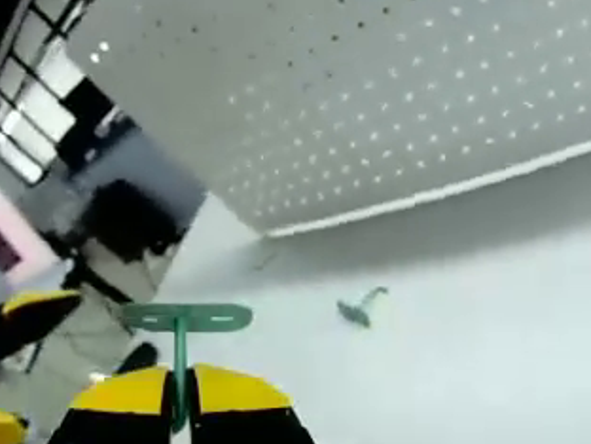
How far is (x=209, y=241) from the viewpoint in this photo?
676 millimetres

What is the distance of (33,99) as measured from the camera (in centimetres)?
454.0

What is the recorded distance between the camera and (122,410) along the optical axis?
7.7cm

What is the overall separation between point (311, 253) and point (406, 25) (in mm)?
295

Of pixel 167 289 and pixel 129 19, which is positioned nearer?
pixel 129 19

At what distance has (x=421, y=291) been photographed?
0.361m

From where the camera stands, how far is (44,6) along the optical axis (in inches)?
134.90

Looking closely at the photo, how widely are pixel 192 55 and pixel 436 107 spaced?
233 mm

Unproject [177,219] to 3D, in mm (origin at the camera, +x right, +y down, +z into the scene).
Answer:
(-822, -15, 2720)

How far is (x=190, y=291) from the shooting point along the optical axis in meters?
0.611

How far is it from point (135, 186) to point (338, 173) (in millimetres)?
2411

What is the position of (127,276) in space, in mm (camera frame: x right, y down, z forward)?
(-1236, 427, 2815)

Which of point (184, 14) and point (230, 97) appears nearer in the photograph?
point (184, 14)

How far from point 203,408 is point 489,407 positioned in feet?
0.839

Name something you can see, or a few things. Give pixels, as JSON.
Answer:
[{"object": "green T-shaped hook assembly", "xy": [182, 329]}]

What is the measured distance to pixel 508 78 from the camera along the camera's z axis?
28.8 cm

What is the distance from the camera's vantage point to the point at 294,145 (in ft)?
1.369

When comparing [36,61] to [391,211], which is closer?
[391,211]
